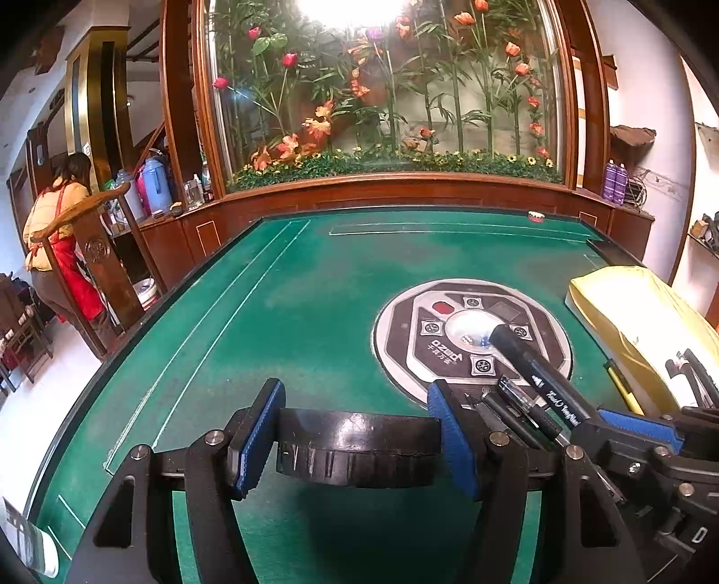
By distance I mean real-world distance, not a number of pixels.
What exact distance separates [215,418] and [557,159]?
1612 millimetres

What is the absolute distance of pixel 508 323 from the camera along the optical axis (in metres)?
0.242

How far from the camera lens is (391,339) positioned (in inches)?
9.68

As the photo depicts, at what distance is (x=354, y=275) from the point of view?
1.152 ft

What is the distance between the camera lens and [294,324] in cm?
27.9

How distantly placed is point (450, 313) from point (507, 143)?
1.288 meters

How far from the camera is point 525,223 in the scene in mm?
481

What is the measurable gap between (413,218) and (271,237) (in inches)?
11.23

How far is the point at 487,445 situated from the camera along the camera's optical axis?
6.9 cm

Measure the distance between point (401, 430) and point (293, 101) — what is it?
4.604 ft

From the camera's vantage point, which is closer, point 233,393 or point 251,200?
point 233,393

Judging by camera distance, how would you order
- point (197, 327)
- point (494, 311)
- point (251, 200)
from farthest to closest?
point (251, 200), point (197, 327), point (494, 311)

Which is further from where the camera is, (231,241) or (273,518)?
(231,241)

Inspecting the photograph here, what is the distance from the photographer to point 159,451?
15.8 cm

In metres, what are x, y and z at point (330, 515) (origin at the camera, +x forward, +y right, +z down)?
(0.126, -0.014, 0.118)

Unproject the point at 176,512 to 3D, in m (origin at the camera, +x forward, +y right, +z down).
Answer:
(0.118, -0.120, 0.137)

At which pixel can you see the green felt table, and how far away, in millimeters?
[279, 315], 295 millimeters

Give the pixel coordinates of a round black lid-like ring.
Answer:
(357, 447)

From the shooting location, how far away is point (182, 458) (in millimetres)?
65
